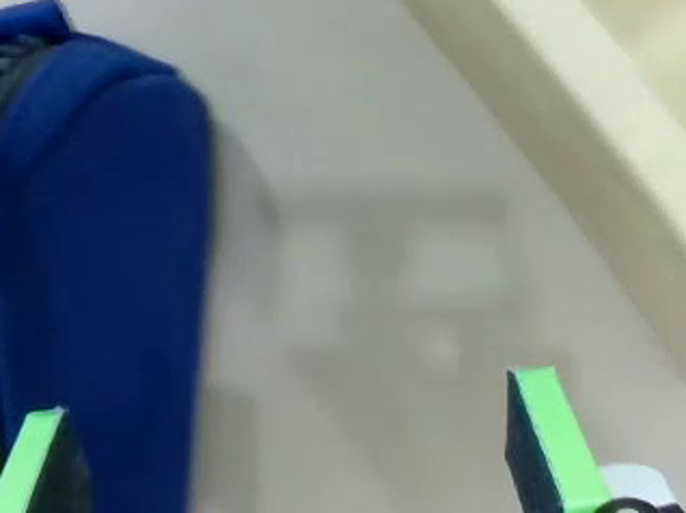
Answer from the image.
Does the camera see the point at (324, 156) from a shorter distance than the point at (37, 473)? Write 1 for yes and 0 for no.
Answer: 0
Tell me how far into the scene the point at (74, 369) sits, measured from the camera. (in mm)
Answer: 198mm.
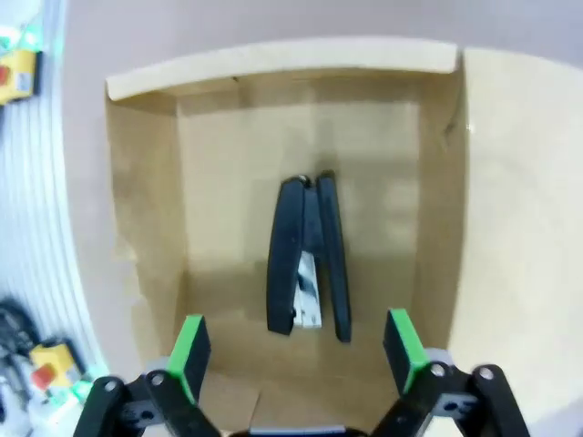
Does the camera see the point at (301, 371) from a shorter distance than the point at (363, 14)? Write 1 for yes and 0 for no.
Answer: 0
Tell me how far into the scene the point at (131, 258) sits, measured from the camera. (in mm)
Answer: 180mm.
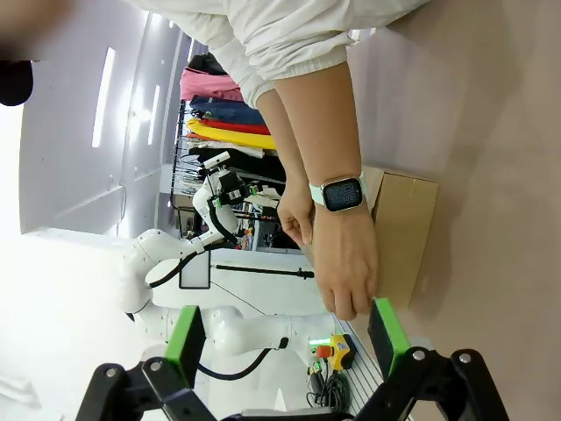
Does the camera see the point at (248, 142) from a shorter distance than the point at (254, 337)? Write 1 for yes and 0 for no.
Answer: 0
Tell me how far into the scene the point at (468, 170) sits, measured from the camera. (in mm)
Answer: 322mm.
